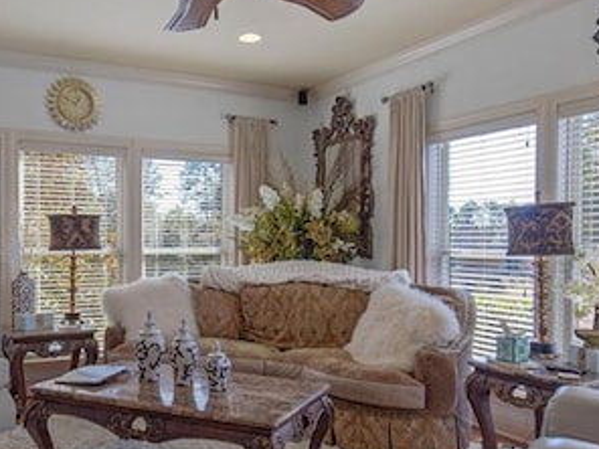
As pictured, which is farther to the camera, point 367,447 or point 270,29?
point 270,29

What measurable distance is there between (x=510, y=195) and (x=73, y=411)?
307 cm

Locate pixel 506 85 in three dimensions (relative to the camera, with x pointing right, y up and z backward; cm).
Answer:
(131, 89, -425)

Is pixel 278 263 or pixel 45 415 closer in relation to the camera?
pixel 45 415

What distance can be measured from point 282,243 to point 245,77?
1.57 metres

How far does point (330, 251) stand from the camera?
5248 millimetres

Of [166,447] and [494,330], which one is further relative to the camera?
[494,330]

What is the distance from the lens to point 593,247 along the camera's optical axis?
3687 millimetres

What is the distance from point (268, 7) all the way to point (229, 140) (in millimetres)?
1986

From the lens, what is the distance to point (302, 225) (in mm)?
5318

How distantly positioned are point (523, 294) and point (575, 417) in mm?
1818

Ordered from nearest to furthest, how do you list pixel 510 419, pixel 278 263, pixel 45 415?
pixel 45 415 < pixel 510 419 < pixel 278 263

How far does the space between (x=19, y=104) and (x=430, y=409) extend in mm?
3763

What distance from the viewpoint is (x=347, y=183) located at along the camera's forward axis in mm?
5594

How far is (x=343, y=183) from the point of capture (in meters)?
5.63

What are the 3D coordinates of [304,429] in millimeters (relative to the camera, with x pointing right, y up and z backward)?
(12, -950, -2820)

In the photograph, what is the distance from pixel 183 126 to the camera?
5.51m

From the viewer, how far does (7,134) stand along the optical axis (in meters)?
4.62

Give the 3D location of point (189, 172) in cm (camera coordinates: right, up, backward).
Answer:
(-104, 47, -561)

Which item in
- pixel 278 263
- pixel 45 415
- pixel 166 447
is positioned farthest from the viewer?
pixel 278 263

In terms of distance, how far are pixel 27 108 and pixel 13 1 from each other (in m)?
1.28

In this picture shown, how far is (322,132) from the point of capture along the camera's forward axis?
19.3ft

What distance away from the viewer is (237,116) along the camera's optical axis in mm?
5763
